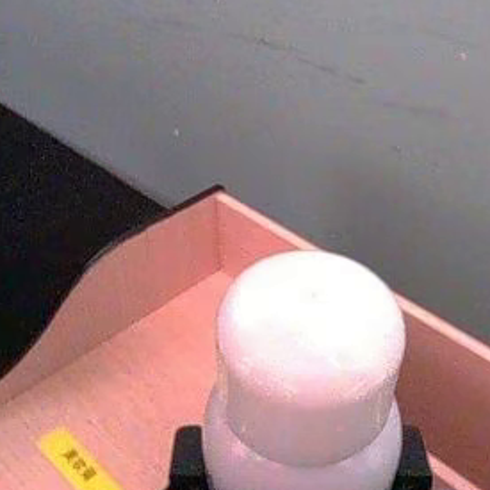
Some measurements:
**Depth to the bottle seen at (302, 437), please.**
0.120 m

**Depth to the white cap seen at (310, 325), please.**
0.118 m

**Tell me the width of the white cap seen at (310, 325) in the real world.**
0.031 m

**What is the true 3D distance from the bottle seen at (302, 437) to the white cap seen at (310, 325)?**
0.020 m

